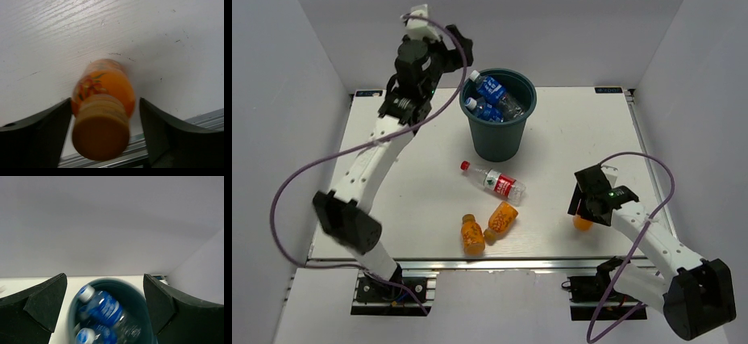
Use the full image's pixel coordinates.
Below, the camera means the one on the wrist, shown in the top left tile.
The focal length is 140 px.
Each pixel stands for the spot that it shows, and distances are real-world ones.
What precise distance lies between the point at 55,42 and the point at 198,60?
7.62 inches

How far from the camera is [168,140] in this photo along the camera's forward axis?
7.5 centimetres

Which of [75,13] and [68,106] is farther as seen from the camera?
[75,13]

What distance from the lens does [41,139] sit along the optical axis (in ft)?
0.268

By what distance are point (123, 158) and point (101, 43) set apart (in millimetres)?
205

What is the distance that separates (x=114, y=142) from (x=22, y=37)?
0.171m

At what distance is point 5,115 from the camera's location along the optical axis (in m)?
0.209

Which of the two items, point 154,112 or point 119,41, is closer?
point 154,112

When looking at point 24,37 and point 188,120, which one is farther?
point 188,120

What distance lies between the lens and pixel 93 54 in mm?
180

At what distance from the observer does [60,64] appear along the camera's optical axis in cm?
18.4

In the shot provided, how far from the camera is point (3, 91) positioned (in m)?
0.195

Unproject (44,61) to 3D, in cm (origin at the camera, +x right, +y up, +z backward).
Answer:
(-9.0, 3.2, -18.2)

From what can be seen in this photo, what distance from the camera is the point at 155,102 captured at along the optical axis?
209 mm

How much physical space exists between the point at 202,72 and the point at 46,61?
0.219 metres

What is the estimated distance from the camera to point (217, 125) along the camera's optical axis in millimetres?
228

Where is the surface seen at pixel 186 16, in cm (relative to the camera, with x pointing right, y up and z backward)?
(9.2, 8.6, -16.7)
